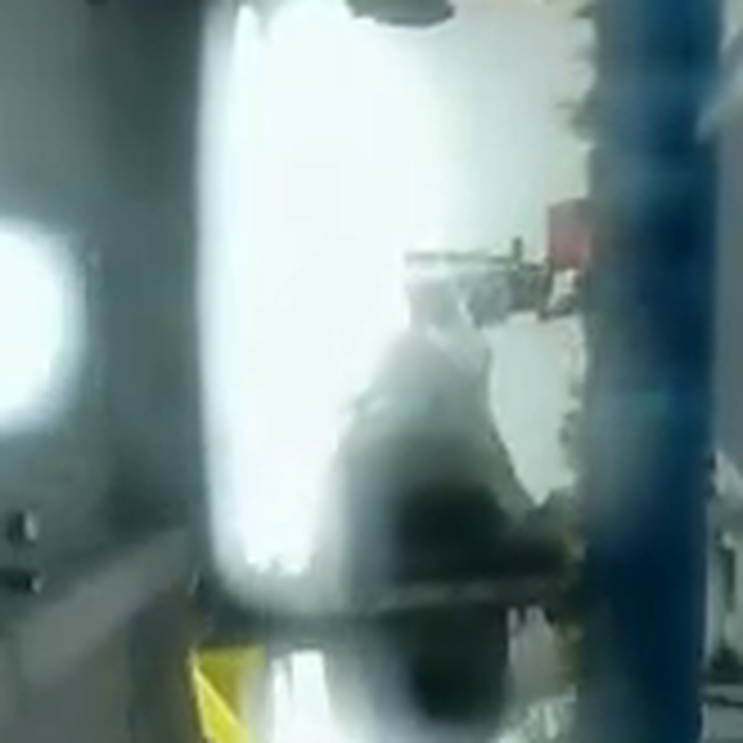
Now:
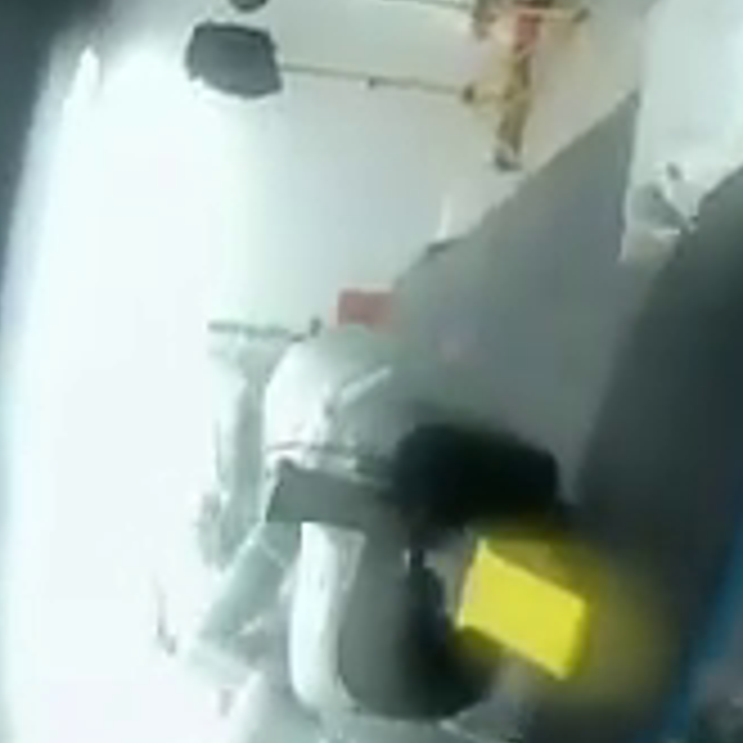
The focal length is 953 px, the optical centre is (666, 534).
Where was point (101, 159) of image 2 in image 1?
[279, 111]
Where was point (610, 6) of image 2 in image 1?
out of view
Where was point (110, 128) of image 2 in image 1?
[281, 77]
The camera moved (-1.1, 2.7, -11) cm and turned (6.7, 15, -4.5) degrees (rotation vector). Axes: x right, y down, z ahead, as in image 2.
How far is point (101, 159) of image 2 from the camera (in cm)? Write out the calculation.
Same point in image 1: (279, 111)
Lens distortion: too large to triangulate
Depth ≈ 398.7 cm
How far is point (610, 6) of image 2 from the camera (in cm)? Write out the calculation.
Same point in image 1: out of view, so can't triangulate
Depth ≈ 368.8 cm
